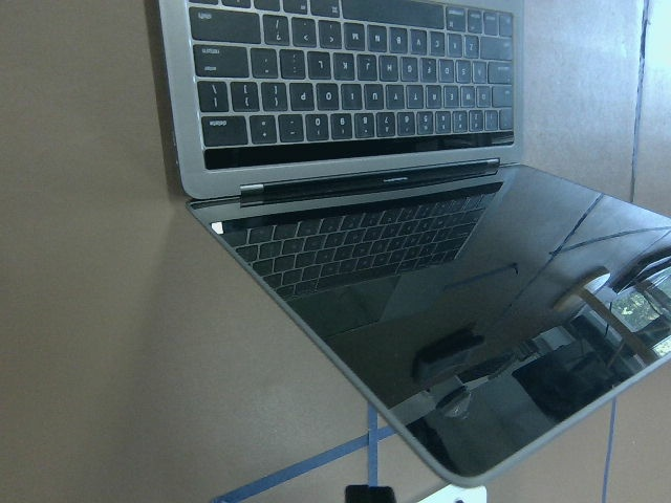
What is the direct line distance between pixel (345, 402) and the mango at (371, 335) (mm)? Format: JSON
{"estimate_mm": null}
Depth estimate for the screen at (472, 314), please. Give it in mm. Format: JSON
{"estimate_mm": 203}
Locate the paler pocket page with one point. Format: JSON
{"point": null}
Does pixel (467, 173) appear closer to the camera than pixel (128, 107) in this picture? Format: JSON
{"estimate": false}
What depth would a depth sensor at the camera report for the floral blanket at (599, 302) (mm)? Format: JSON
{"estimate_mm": null}
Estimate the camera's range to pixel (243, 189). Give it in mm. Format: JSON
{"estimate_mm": 287}
